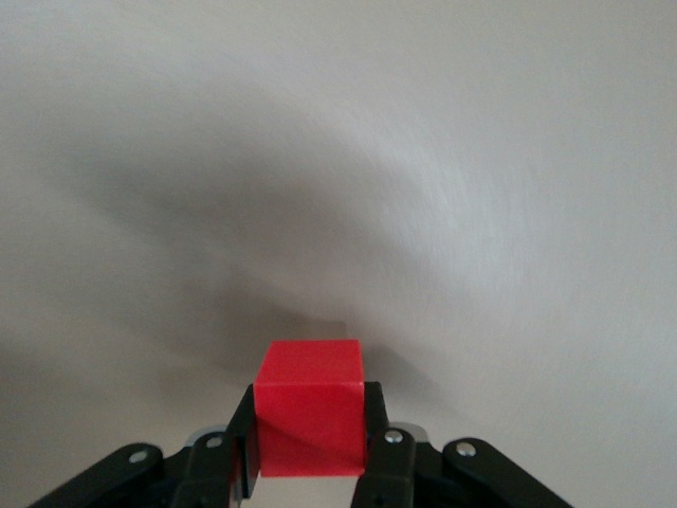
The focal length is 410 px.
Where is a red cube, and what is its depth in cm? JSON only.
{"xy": [309, 385], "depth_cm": 12.7}
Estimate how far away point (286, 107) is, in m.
0.16
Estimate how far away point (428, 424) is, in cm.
17.9
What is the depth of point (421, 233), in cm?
16.5
